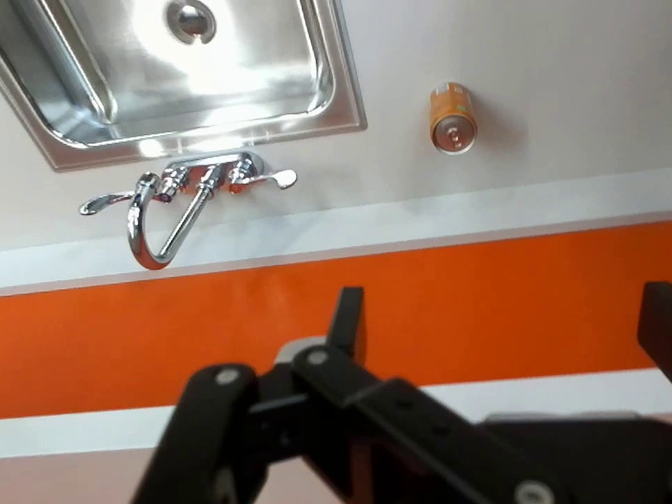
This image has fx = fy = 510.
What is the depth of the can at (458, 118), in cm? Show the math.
Physical size ≈ 5.6 cm
Endpoints: (430, 118), (474, 118)
Apparent size = 474 - 430 = 44 px
Distance from the camera = focal length × physical size / apparent size = 510 × 5.6 / 44 = 64.9 cm
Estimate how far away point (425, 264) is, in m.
0.702
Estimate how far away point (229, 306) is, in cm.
69.9
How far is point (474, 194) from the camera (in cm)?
78.1
